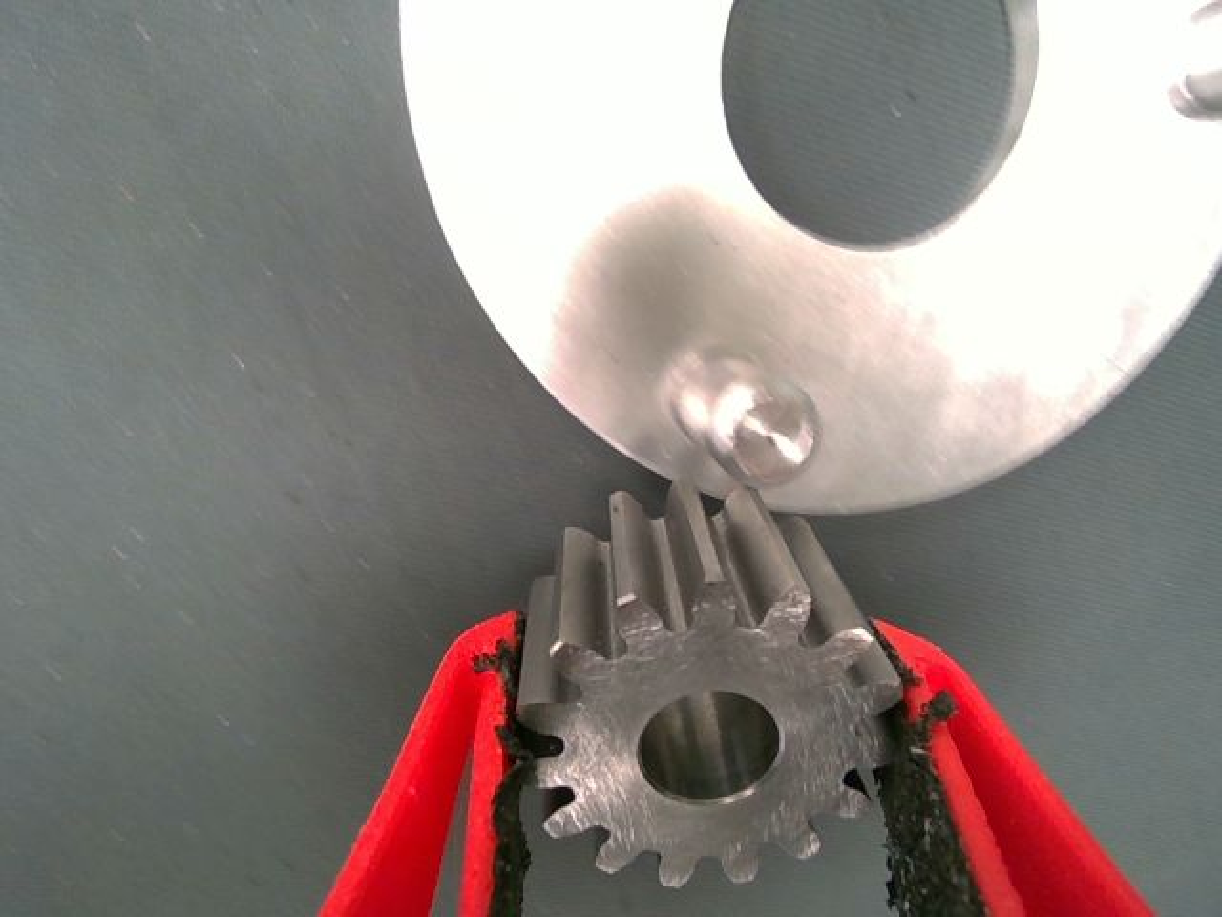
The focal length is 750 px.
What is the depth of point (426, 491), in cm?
12.3
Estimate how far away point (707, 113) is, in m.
0.106
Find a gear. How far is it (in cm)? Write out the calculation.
Pixel: (707, 669)
Edges: (522, 675), (897, 700)
Apparent size = sqrt((897 - 522)**2 + (700 - 675)**2) = 376 px
Real size ~ 4.0 cm
Distance from the camera = focal length * real size / apparent size = 750 * 4.0 / 376 = 8.0 cm
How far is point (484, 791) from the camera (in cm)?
6.8
